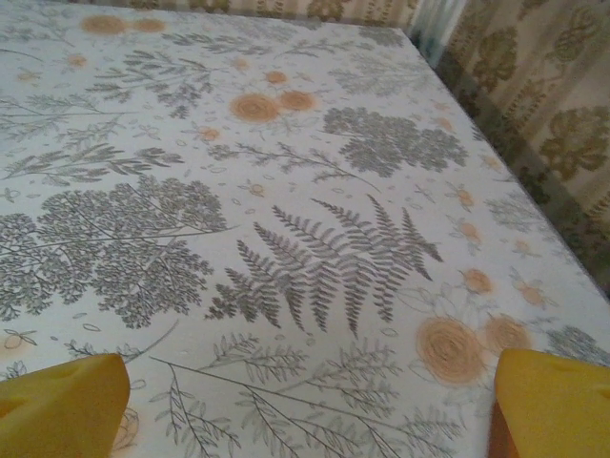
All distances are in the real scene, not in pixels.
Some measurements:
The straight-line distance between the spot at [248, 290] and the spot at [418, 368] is 0.104 m.
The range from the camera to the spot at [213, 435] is 0.167 m.
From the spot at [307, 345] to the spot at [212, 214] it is 0.104 m.
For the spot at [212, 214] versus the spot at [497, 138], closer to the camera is the spot at [212, 214].
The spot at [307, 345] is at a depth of 0.200 m.
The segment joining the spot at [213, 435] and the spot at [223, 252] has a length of 0.099 m.
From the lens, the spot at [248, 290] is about 0.214 m away.
